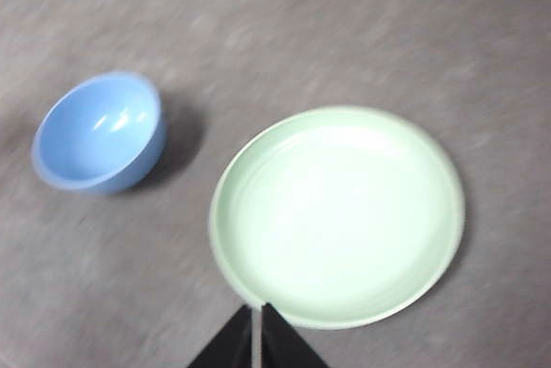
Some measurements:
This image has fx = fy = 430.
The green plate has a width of 8.0 inches.
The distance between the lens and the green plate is 14.5 inches.
